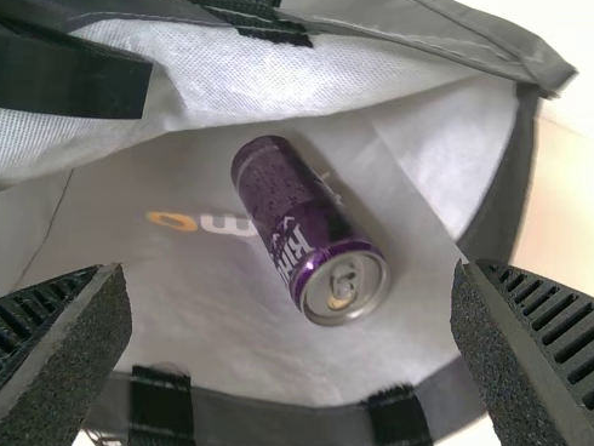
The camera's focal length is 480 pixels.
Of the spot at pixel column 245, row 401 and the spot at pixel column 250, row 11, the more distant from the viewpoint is the spot at pixel column 245, row 401.
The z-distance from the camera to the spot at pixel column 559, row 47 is 35 centimeters.
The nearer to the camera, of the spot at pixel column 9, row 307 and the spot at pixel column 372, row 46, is the spot at pixel column 9, row 307.
